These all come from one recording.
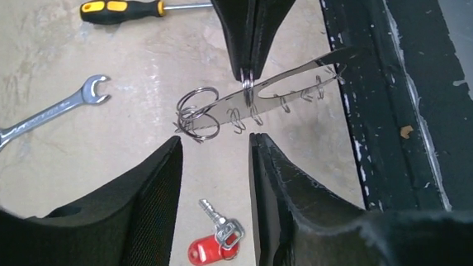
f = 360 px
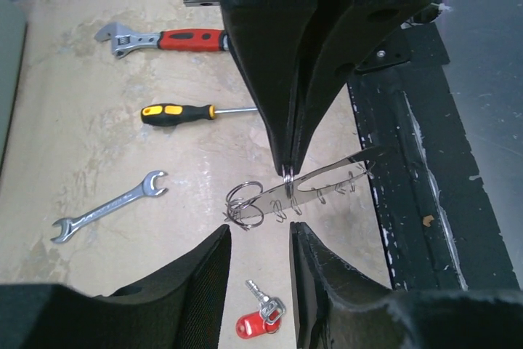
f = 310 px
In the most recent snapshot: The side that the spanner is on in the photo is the left.
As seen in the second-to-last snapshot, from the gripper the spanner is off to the left.
